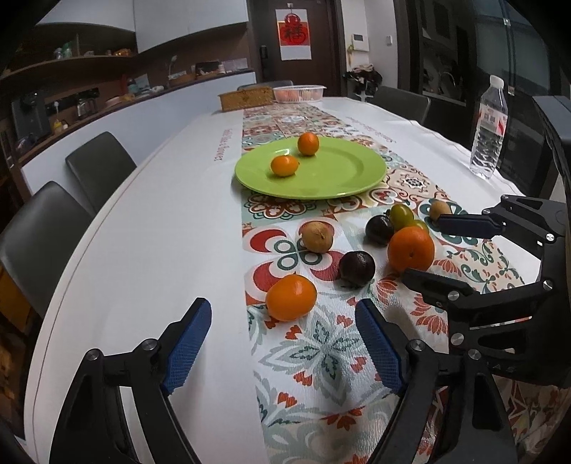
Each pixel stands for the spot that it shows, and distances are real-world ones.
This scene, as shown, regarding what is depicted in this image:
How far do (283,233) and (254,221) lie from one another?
4.0 cm

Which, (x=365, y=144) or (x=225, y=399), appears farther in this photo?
(x=365, y=144)

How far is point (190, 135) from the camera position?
0.622 m

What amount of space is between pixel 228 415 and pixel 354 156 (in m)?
0.361

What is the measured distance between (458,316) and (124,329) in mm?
245

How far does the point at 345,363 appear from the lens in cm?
12.3

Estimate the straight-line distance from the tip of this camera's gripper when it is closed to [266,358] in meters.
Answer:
0.043

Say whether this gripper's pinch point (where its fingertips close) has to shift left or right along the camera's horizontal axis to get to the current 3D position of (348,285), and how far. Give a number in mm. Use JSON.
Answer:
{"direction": "right", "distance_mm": 52}

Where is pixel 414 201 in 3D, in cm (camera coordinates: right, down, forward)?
(16.9, -5.3, 24.3)

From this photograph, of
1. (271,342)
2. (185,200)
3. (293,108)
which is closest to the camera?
(271,342)

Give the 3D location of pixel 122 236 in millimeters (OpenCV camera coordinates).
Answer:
(-226, -8, 249)

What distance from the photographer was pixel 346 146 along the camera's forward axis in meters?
0.342

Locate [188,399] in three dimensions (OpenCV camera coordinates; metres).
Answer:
(-0.063, 0.104, 0.109)

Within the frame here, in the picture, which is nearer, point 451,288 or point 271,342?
point 451,288

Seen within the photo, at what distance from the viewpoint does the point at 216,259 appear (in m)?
0.201

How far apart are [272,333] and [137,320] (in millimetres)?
123

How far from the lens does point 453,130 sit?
1665 mm

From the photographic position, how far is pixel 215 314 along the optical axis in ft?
0.520

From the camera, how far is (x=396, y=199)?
0.246 metres

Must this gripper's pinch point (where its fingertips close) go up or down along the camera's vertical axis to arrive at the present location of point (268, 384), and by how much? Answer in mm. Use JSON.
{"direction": "down", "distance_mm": 55}

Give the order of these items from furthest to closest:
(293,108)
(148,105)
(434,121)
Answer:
(434,121) > (148,105) > (293,108)

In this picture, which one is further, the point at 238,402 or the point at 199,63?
the point at 199,63

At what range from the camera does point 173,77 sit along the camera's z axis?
4.823ft

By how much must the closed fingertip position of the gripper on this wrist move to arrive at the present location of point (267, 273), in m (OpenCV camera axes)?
(-0.013, -0.009, 0.053)

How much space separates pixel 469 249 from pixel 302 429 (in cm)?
23.1

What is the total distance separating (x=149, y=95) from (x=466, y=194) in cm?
225.7

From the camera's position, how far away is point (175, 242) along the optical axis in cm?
22.7
